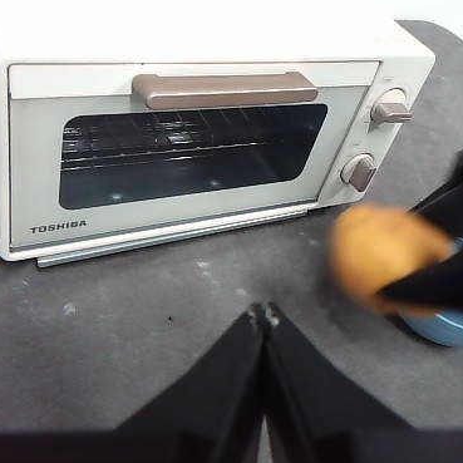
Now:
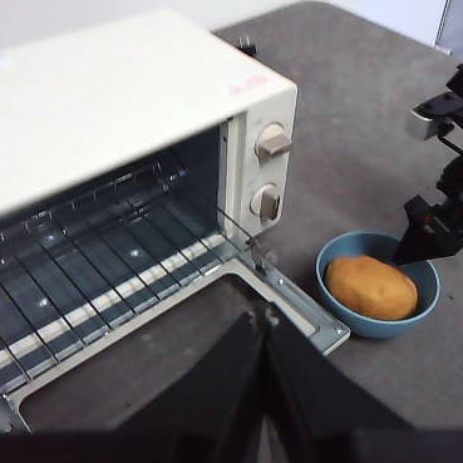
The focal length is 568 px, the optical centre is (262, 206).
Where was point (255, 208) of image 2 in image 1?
[345, 175]
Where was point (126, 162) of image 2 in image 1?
[257, 64]
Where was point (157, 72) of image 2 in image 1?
[302, 2]
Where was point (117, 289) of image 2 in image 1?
[190, 204]
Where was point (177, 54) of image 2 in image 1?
out of view
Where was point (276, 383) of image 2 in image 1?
on the gripper
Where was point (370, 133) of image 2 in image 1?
out of view
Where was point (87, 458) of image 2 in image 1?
on the gripper
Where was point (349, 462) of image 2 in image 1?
on the gripper
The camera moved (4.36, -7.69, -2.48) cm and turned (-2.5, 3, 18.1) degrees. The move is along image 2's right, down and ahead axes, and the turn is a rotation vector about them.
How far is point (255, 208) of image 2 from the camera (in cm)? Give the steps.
Match in image 1: (345, 175)
Lens distortion: small
Corrected for the turn = (345, 175) rotated by (2.5, -3, -18.1) degrees = (298, 131)
Disparity in y = 131 - 208 = -77 px
Pixels from centre = 131 - 206 = -75 px
Depth = (focal length * move down - pixels from centre * move ahead) / disparity = (568 * (-7.69) - (-75) * (-2.48)) / (-77) = (-4367.92 - 186) / (-77) = -4553.92 / (-77) = 59.1 cm
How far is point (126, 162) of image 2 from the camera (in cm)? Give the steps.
Match in image 1: (257, 64)
Lens distortion: small
Corrected for the turn = (257, 64) rotated by (2.5, -3, -18.1) degrees = (179, 51)
Disparity in y = 51 - 162 = -111 px
Pixels from centre = 51 - 206 = -155 px
Depth = (focal length * move down - pixels from centre * move ahead) / disparity = (568 * (-7.69) - (-155) * (-2.48)) / (-111) = (-4367.92 - 384.4) / (-111) = -4752.32 / (-111) = 42.8 cm
